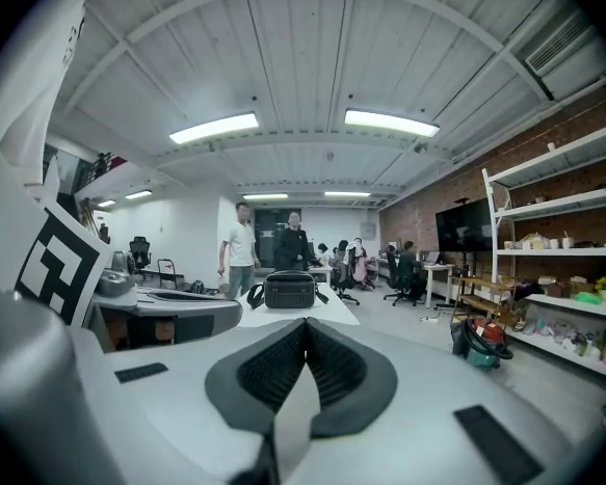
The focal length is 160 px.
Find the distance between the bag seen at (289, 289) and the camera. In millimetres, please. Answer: 725 mm.
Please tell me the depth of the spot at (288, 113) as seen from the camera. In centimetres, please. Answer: 177.2 cm.
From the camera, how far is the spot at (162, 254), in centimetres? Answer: 345.0 cm.
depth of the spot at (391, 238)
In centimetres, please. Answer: 468.7 cm.
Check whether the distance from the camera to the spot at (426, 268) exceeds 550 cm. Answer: No.
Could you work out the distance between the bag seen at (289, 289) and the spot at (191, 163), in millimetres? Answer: 3632 mm.
